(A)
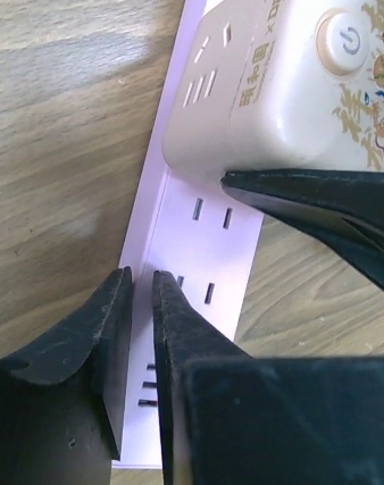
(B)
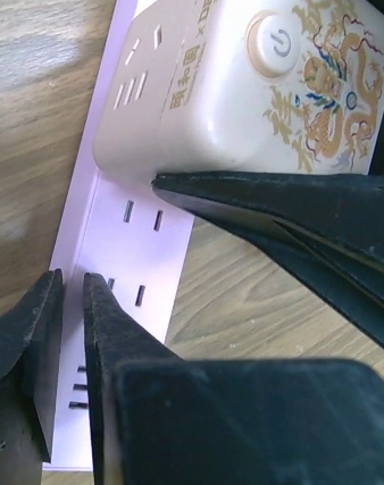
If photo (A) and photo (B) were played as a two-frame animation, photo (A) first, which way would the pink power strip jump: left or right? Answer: left
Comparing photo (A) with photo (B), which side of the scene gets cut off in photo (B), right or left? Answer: left
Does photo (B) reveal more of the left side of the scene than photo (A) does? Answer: no
